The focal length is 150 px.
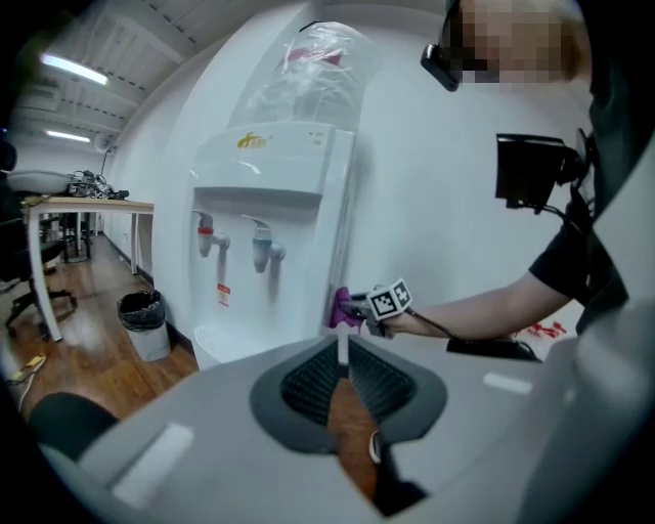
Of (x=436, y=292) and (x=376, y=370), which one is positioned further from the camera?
(x=436, y=292)

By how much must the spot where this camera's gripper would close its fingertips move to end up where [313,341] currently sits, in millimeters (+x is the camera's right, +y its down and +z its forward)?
(-22, 4, -13)

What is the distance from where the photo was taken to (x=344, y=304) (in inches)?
16.88

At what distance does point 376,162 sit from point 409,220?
0.847 ft

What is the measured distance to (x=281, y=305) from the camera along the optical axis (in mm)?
230

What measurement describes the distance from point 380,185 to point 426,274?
1.227ft

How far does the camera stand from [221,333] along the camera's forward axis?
25.0 centimetres

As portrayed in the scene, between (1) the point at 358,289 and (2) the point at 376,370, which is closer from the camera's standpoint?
(2) the point at 376,370

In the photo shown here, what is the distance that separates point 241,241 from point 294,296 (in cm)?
12.7

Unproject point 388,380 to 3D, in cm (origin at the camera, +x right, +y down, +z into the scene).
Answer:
(2.7, 6.1, 6.3)

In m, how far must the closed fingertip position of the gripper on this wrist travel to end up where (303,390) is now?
0.054

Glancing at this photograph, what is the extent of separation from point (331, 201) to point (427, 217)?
48.7 cm

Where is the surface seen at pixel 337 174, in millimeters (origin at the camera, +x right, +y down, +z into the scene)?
(3, -101, 172)

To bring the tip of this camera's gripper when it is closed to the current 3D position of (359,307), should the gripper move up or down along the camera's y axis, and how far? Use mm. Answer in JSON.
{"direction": "down", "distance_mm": 75}

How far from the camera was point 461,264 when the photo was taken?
0.503 m

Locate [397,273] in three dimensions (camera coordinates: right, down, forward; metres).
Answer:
(0.230, 0.056, 0.539)

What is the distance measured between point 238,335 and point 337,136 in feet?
1.201

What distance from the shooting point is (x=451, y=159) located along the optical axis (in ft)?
1.559

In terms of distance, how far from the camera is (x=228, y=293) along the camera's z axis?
9.57 inches

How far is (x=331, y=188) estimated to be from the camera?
17.5 cm

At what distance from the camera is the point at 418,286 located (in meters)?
0.531

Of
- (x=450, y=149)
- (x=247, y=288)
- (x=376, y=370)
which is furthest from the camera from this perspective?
(x=450, y=149)

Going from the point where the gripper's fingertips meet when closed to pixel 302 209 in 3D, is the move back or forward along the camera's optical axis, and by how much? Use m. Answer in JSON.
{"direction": "forward", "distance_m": 0.097}

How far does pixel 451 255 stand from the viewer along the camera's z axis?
50.6cm

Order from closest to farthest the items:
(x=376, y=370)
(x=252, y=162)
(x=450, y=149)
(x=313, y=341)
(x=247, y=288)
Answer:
(x=376, y=370), (x=313, y=341), (x=252, y=162), (x=247, y=288), (x=450, y=149)

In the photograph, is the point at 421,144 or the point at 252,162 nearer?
the point at 252,162

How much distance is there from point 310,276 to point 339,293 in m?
0.279
